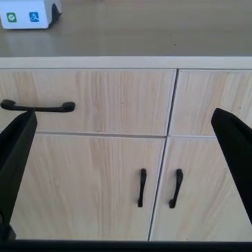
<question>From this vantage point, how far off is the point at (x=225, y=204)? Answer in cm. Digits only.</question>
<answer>60.5</answer>
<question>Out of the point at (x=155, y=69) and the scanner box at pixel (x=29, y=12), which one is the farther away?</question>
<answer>scanner box at pixel (x=29, y=12)</answer>
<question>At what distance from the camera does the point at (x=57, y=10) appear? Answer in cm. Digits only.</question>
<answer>48.0</answer>
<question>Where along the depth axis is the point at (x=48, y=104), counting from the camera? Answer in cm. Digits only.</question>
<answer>38.1</answer>
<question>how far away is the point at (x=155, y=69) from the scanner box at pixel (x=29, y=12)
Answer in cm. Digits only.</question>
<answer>26.0</answer>
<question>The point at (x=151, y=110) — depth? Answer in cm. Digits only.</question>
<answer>39.6</answer>
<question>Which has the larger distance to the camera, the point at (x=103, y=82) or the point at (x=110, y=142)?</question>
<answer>point at (x=110, y=142)</answer>
